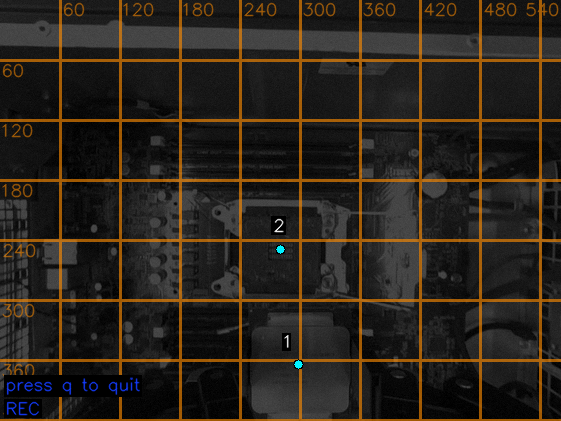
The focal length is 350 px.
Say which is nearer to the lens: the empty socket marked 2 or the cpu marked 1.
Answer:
the cpu
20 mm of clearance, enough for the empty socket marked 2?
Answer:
no
